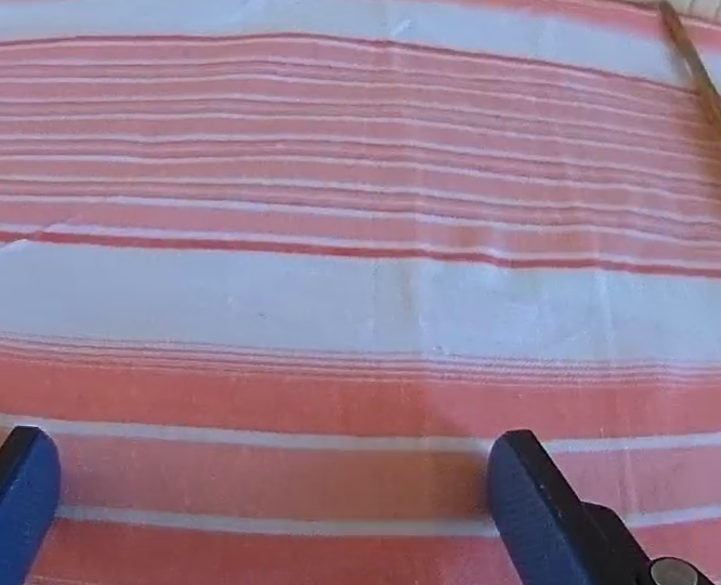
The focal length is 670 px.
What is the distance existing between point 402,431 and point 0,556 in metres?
0.07

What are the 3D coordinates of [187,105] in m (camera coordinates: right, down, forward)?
(-0.046, -0.050, 0.170)

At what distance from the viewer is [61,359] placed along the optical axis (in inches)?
4.89

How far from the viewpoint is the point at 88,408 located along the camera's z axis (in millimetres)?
119

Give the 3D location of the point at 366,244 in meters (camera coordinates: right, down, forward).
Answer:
(0.001, -0.011, 0.151)

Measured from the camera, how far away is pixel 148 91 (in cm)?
17.2

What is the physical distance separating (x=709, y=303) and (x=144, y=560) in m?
0.14

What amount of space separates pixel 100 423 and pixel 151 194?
0.06 metres

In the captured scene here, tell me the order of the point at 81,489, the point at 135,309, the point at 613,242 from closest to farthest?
the point at 81,489 < the point at 135,309 < the point at 613,242

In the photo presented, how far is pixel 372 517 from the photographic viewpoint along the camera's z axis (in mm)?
116

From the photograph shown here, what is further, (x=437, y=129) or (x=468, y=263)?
(x=437, y=129)

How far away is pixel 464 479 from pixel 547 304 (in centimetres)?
4.7

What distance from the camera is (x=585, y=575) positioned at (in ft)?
0.26

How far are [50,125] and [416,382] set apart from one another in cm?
11.6

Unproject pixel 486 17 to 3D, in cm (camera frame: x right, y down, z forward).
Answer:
(4.5, -9.3, 21.3)

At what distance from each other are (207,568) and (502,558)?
0.173ft

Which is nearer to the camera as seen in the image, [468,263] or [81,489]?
[81,489]

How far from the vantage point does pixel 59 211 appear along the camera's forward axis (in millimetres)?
145

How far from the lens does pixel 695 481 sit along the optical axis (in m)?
0.13

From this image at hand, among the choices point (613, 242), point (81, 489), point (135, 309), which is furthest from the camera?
point (613, 242)

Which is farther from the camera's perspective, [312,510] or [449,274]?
[449,274]

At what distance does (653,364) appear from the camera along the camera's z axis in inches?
5.58

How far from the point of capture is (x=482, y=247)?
0.507 feet
